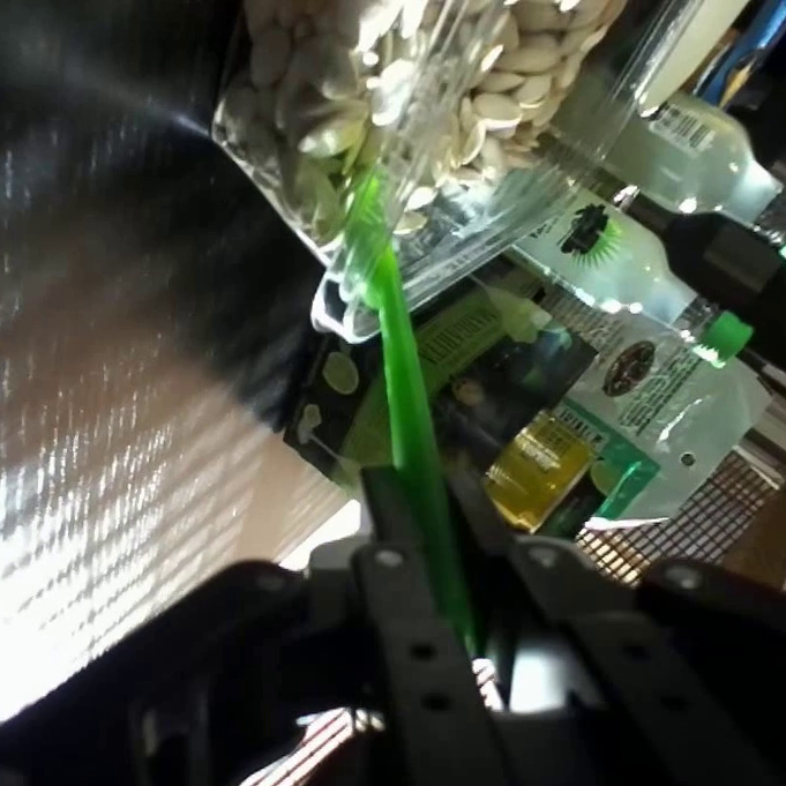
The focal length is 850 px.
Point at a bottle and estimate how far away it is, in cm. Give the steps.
Pixel: (593, 252)
Opposite edges: (616, 313), (661, 246)
Size in pixels = sqrt((661 - 616)**2 + (313 - 246)**2) = 81 px
True size ~ 4.0 cm
Depth = focal length * true size / size in pixels = 850 * 4.0 / 81 = 42.0 cm
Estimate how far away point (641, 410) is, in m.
0.55
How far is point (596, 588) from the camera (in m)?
0.12
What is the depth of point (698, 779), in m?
0.07
